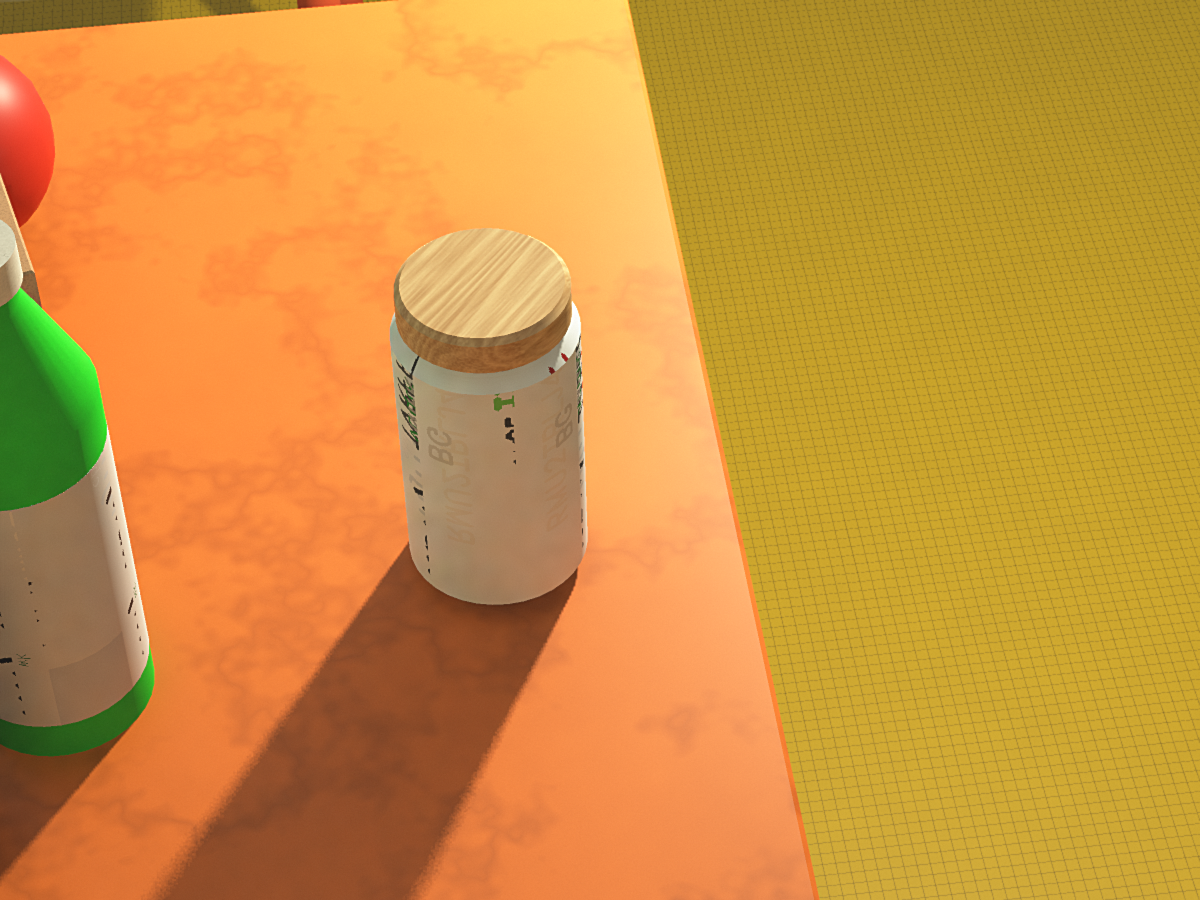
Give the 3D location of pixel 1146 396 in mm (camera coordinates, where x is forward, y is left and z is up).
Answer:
(2201, -413, 40)

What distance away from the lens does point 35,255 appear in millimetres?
1118

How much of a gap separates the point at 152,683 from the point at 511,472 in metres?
0.141

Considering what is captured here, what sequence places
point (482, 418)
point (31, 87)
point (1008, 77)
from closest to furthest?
point (482, 418) → point (31, 87) → point (1008, 77)

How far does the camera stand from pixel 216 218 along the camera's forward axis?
3.713ft

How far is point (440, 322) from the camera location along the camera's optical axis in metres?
0.903

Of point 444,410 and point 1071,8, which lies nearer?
point 444,410

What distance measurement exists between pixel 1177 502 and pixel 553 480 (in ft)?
4.113

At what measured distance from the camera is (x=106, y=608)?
91.0 centimetres

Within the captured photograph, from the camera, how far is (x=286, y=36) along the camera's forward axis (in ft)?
3.985

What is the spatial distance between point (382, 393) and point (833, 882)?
2.980 feet

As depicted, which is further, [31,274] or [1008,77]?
[1008,77]

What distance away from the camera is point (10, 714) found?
929 mm

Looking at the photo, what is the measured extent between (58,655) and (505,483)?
151 mm

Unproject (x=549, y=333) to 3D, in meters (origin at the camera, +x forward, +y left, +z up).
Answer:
(0.907, 0.016, 0.036)

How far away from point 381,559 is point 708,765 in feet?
0.471

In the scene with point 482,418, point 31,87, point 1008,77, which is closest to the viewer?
point 482,418

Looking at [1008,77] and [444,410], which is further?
[1008,77]

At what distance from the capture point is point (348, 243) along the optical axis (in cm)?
112.0

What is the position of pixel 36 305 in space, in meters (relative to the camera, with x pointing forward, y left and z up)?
(0.855, 0.165, 0.042)

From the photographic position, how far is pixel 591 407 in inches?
41.43

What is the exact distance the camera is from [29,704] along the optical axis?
0.924m

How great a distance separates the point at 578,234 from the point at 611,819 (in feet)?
0.932
